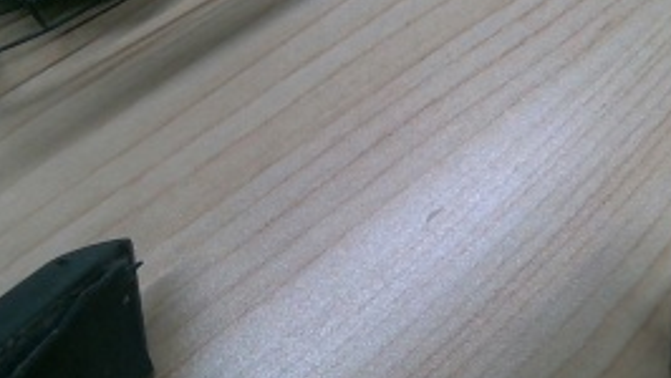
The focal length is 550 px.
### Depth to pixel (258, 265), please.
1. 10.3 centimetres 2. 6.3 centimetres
1

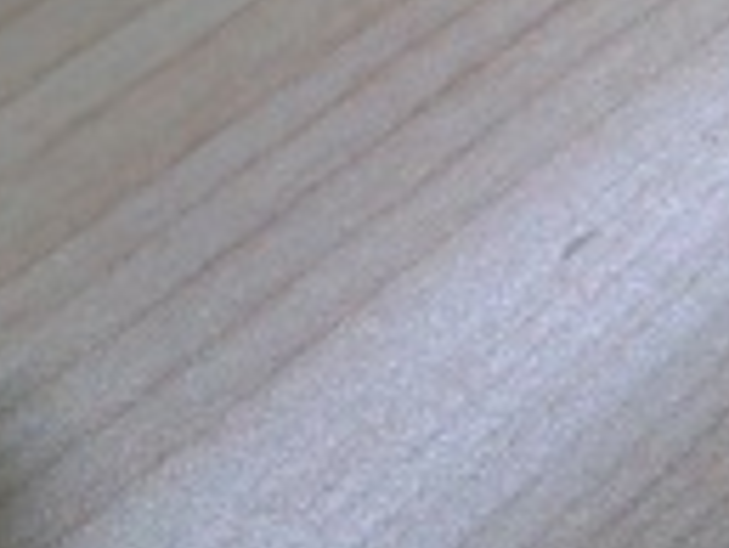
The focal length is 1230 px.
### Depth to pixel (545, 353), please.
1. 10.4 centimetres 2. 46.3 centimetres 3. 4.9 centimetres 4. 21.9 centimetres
1

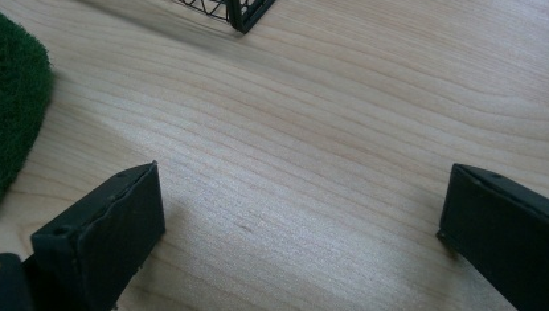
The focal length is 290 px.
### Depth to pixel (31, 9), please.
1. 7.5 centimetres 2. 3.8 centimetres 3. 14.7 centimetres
3

